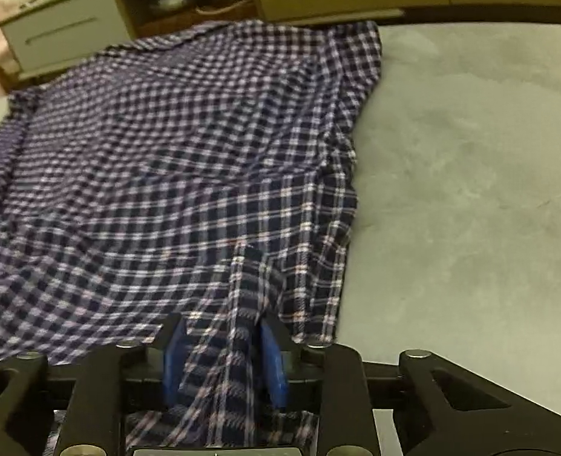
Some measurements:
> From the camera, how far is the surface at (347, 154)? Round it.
approx. 11 inches
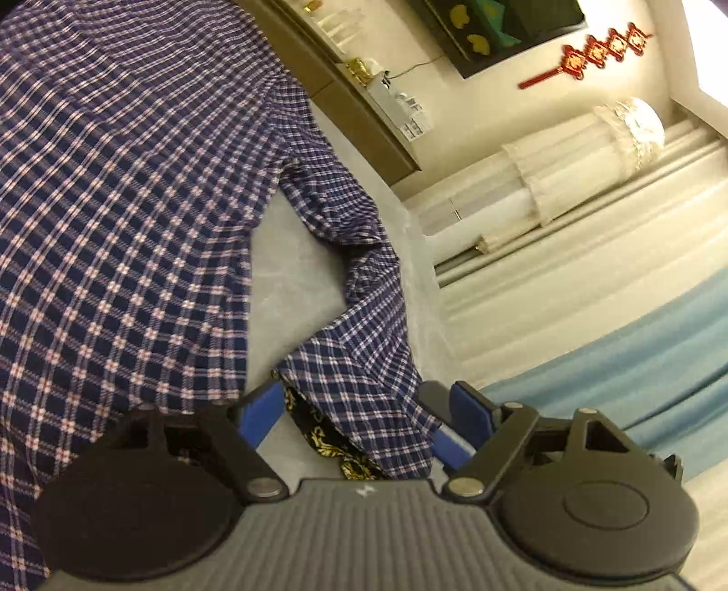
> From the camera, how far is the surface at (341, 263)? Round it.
approx. 10 inches
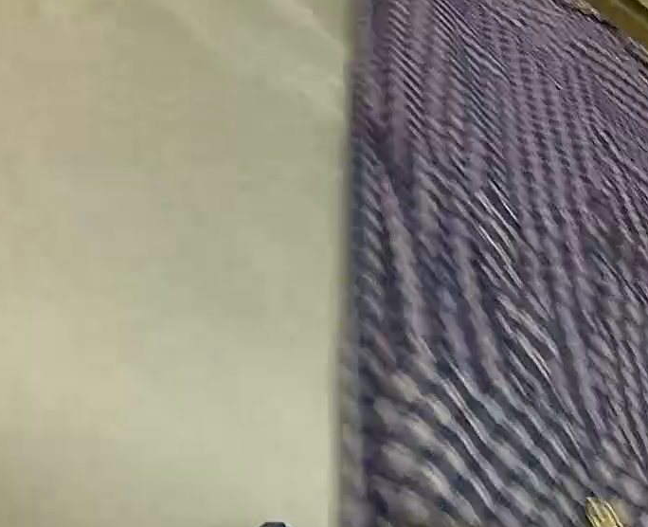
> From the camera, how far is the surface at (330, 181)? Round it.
approx. 11 inches
